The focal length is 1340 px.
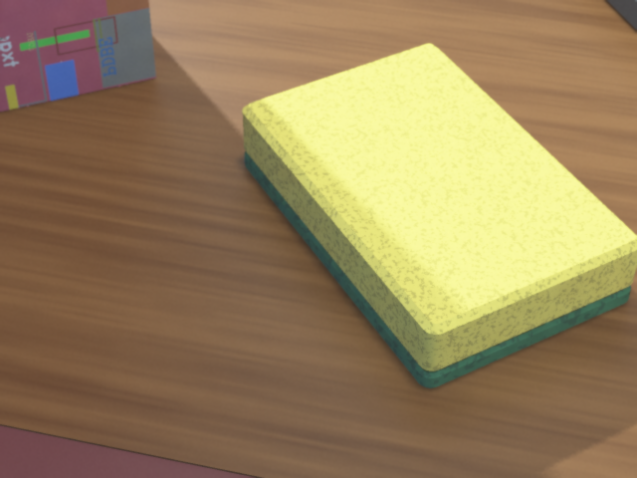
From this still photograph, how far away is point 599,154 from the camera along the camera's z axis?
43.3 centimetres

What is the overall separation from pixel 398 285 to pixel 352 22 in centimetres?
15.9

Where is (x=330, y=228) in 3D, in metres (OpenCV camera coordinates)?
(0.004, -0.003, 0.380)

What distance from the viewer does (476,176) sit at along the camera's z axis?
1.271 ft

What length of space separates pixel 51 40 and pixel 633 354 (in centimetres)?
20.8

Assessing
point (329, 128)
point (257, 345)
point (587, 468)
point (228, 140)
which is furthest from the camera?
point (228, 140)

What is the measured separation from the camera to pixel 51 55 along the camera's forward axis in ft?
1.438

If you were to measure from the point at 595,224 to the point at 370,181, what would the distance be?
6.4 cm

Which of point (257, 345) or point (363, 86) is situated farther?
point (363, 86)

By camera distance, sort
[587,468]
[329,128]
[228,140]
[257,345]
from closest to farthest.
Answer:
[587,468]
[257,345]
[329,128]
[228,140]

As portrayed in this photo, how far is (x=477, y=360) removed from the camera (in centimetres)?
36.3

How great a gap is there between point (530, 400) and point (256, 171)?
0.116 meters

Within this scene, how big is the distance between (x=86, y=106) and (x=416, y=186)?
12.8 centimetres

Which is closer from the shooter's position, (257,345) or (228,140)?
(257,345)

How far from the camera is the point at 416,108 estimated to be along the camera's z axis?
1.347 feet

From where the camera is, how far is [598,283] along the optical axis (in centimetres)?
36.9

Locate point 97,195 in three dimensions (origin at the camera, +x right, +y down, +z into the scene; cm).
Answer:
(-6.9, -1.3, 41.7)

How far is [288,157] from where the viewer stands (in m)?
0.394

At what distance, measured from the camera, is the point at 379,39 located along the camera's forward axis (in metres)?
0.478

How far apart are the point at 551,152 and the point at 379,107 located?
62 millimetres

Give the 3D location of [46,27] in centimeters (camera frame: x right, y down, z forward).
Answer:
(-8.7, -6.8, 43.1)

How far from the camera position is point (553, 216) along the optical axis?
1.232ft
